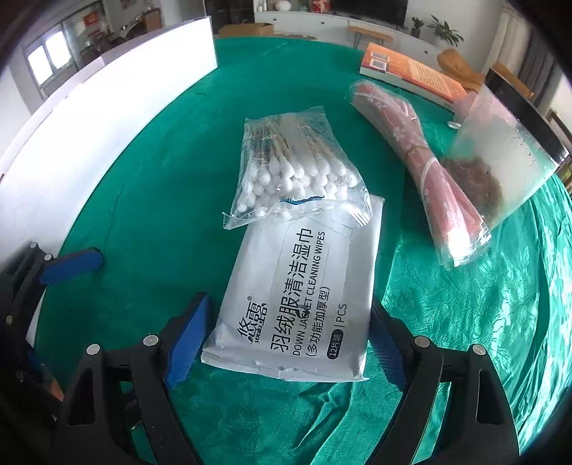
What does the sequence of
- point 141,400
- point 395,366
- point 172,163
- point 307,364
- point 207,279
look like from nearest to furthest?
point 141,400 < point 395,366 < point 307,364 < point 207,279 < point 172,163

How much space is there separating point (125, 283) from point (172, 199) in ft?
0.25

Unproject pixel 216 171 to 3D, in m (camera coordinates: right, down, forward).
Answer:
(-0.053, -0.056, 0.169)

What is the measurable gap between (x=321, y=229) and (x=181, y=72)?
277mm

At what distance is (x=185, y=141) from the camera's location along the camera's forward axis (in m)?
0.19

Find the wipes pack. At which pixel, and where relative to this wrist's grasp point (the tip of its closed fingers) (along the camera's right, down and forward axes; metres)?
(304,297), offset (0.010, -0.009, -0.026)

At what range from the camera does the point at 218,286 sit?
0.421ft

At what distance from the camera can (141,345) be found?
0.07 metres

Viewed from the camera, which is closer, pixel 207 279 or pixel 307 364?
pixel 307 364

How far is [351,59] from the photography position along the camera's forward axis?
11.61 inches

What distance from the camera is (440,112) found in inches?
8.70

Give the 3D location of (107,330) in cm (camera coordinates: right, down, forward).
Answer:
(-12.5, 6.5, 11.0)

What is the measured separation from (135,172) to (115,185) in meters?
0.03

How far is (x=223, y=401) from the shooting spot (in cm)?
9.8

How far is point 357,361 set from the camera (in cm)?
8.9

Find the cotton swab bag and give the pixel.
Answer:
(293,168)

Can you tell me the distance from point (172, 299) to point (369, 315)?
4.52 inches

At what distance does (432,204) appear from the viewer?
11.1 cm

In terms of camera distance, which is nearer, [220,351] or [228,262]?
[220,351]
